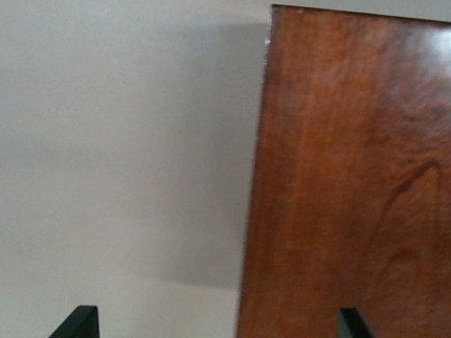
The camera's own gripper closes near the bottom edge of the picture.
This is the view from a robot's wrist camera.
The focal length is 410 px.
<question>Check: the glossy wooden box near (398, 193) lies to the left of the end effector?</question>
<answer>No.</answer>
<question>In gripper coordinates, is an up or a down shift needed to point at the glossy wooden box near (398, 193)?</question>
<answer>It's up in the gripper's frame.</answer>
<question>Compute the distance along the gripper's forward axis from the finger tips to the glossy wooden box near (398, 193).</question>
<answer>Roughly 20.4cm ahead of the tips.</answer>
